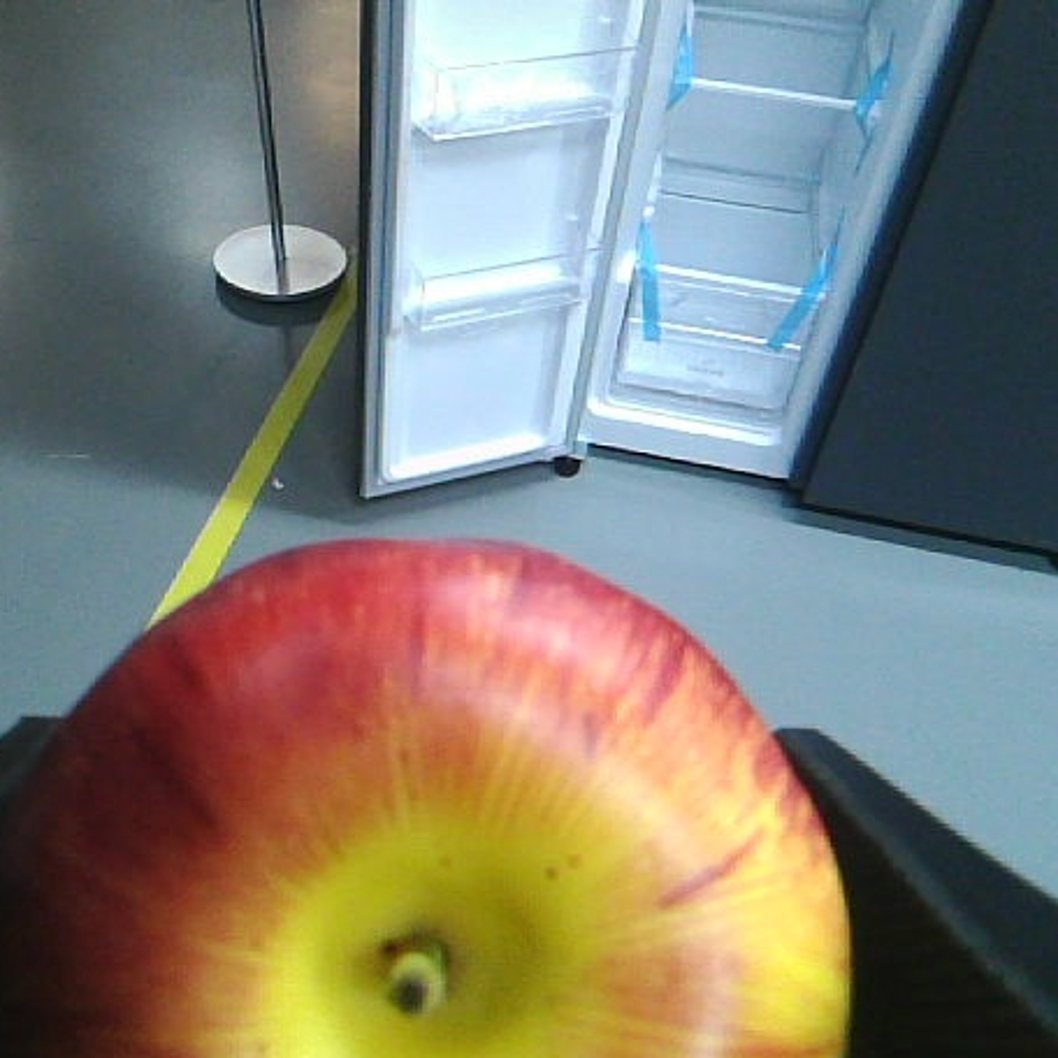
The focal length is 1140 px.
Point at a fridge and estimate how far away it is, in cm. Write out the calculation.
Pixel: (627, 198)
Edge pixels: (363, 248), (875, 248)
Size in pixels = 875 − 363 = 512 px
Real size ≈ 73.6 cm
Distance from the camera = focal length × real size ÷ size in pixels = 1140 × 73.6 ÷ 512 = 163.9 cm
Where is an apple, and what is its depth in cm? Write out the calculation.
Pixel: (416, 824)
Edge pixels: (3, 827), (820, 827)
Size in pixels = 820 − 3 = 817 px
Real size ≈ 6.6 cm
Distance from the camera = focal length × real size ÷ size in pixels = 1140 × 6.6 ÷ 817 = 9.2 cm
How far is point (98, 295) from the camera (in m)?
2.299
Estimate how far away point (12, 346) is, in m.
2.157
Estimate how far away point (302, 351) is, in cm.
218.1
